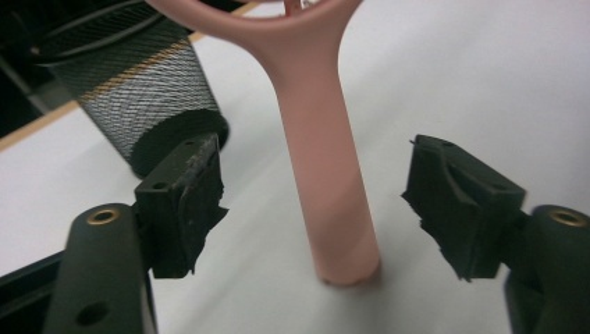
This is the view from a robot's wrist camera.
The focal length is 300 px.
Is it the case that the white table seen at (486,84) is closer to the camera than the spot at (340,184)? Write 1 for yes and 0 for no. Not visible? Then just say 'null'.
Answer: 0
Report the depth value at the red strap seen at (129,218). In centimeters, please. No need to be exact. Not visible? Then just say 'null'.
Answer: null
